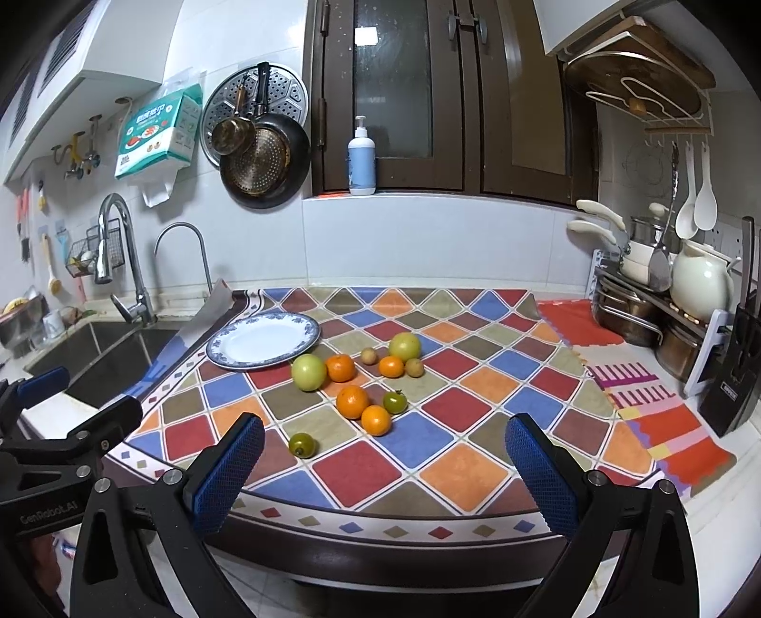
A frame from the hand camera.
3D dist the small orange at pixel (x=376, y=421) to the small tan fruit at pixel (x=413, y=368) (centimetres) = 12.5
the small orange at pixel (x=376, y=421) measured width (centimetres) = 3.6
shallower of the small orange at pixel (x=376, y=421) and the blue-patterned white plate at pixel (x=260, y=340) = small orange
